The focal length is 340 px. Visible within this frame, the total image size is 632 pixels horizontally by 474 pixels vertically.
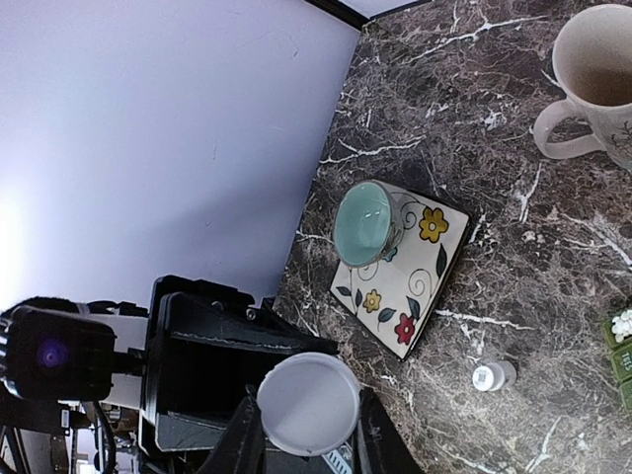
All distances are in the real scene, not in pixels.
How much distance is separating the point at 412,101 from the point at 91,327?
0.532 metres

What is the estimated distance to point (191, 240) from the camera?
2.295ft

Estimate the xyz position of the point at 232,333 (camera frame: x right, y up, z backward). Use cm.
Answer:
(-3.1, -4.0, -13.6)

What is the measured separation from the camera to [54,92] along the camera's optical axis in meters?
0.487

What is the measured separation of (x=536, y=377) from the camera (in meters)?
0.269

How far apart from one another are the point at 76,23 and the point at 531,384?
2.973 ft

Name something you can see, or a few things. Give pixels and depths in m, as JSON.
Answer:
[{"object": "round white cap", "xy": [308, 400], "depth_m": 0.087}, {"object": "flowered square plate", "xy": [415, 297], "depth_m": 0.423}]

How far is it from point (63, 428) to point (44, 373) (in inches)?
36.67

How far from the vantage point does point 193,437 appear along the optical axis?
0.407 feet

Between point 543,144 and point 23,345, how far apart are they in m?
0.333

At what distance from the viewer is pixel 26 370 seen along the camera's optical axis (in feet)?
0.287

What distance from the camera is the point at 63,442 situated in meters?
3.023

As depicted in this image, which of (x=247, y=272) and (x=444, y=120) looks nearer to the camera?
(x=444, y=120)

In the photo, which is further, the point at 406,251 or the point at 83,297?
the point at 83,297

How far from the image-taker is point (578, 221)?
0.263m

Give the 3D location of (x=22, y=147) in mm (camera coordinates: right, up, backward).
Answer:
(-555, 176, -483)

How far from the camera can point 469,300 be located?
0.362 m

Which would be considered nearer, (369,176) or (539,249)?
(539,249)
